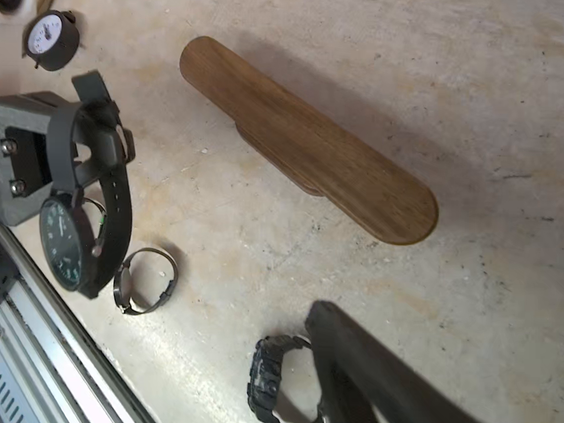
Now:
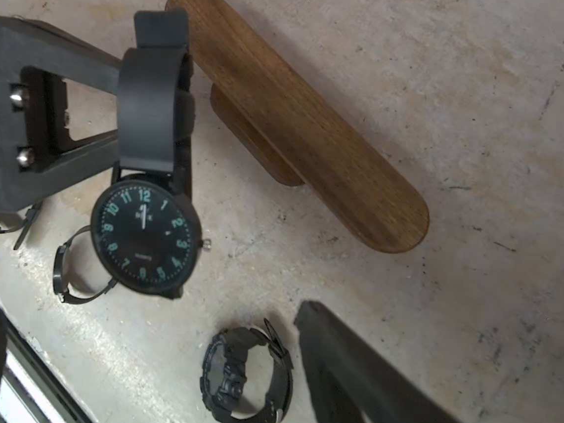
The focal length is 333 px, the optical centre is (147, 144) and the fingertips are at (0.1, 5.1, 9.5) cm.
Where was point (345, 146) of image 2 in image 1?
[341, 148]
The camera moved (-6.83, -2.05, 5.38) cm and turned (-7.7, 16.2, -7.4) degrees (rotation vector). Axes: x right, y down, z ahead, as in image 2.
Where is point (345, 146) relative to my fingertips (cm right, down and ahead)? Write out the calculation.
In image 1: (341, 148)
Lens distortion: small
Corrected for the turn = (341, 148) rotated by (7.7, -16.2, 7.4) degrees = (232, 122)
Shift in x = 232 − 345 = -113 px
Pixels from centre = 232 − 147 = 85 px
Depth = (focal length × move right − pixels from centre × move ahead) / shift = (333 × (-6.83) − 85 × 5.38) / (-113) = (-2274.39 − 457.3) / (-113) = -2731.69 / (-113) = 24.2 cm
Right of the camera = (x − centre x) × depth / focal length = (345 − 147) × 24.2 / 333 = 14.4 cm
Down from the camera = (y − centre y) × depth / focal length = (146 − 144) × 24.2 / 333 = 0.1 cm
Offset = (right, down, depth) − fingertips = (14.4, 0.1, 24.2) − (0.1, 5.1, 9.5) = (14.3, -5.0, 14.7) cm
Between the fingers? no
